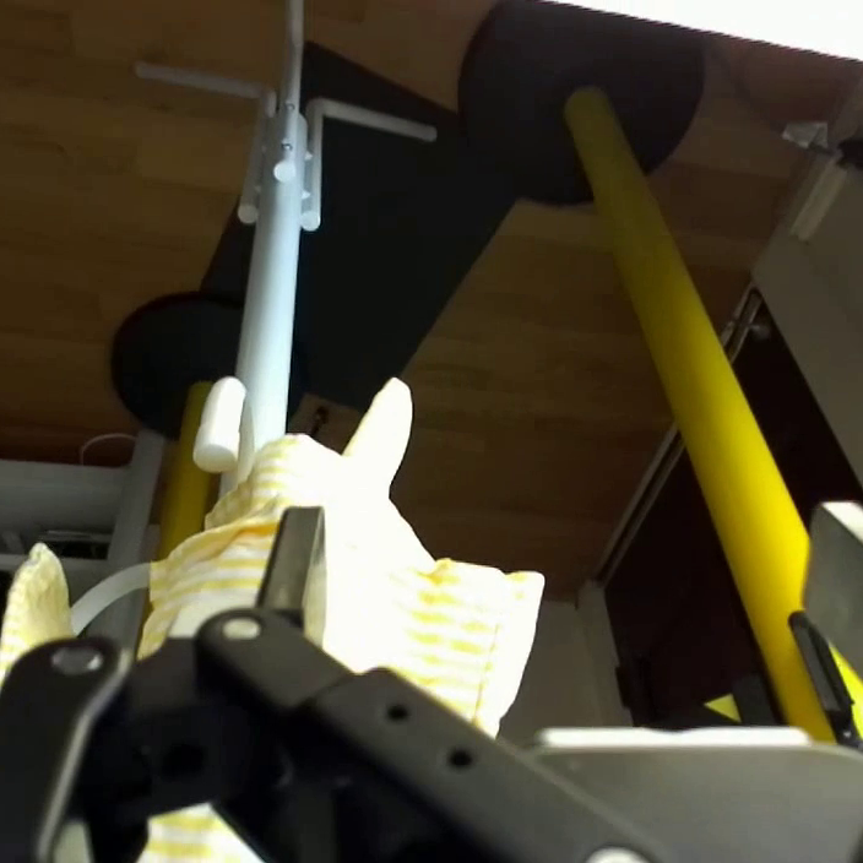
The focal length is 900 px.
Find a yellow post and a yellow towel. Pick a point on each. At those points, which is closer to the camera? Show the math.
Yellow post: at (754, 511), depth ~ 72.9 cm
Yellow towel: at (427, 615), depth ~ 33.8 cm
Compare the depths: 33.8 < 72.9
Answer: yellow towel
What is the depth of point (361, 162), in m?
1.360
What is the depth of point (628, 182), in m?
1.082
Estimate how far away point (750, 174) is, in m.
1.372
